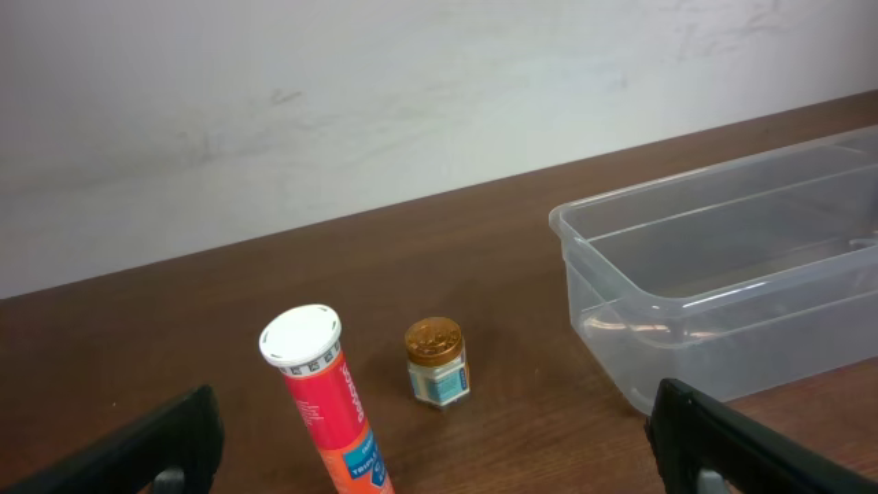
State whether the fingertips appear to the right or left of the white cap located at (303, 331) in the image. -> right
Considering the location of the small amber jar located at (434, 336), what displacement along the camera's left/right, up/down and forward/back would the white cap located at (303, 331) need to reach it? Report lengths in meters. -> right by 0.051 metres, down by 0.025 metres, forward by 0.116 metres
